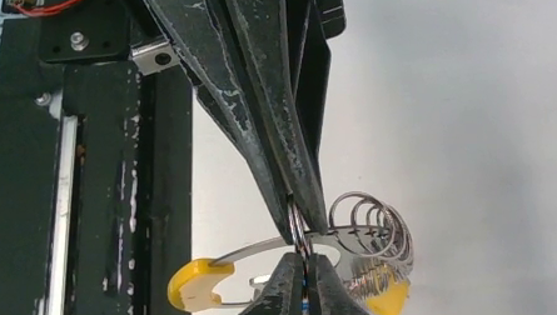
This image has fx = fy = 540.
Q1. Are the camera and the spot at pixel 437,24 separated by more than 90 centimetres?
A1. No

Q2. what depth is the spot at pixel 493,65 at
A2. 41 centimetres

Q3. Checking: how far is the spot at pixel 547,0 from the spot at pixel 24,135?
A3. 42 centimetres

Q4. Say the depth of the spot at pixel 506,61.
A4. 41 centimetres

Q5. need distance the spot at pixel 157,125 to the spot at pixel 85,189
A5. 7 centimetres

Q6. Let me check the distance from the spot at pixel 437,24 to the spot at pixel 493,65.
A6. 5 centimetres

